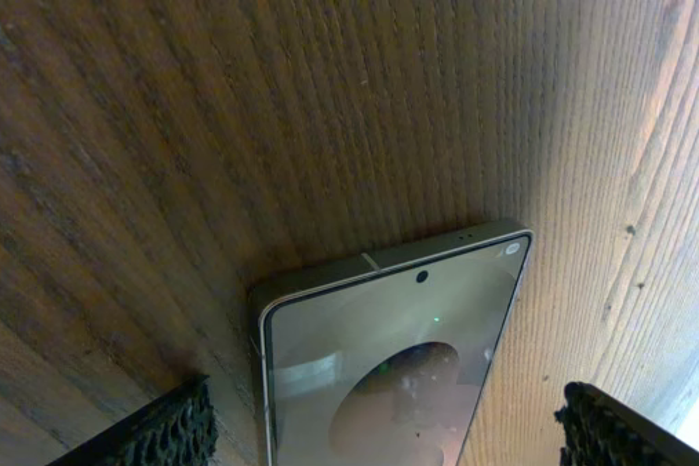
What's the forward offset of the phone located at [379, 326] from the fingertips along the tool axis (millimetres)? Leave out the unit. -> 20
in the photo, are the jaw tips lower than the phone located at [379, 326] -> yes
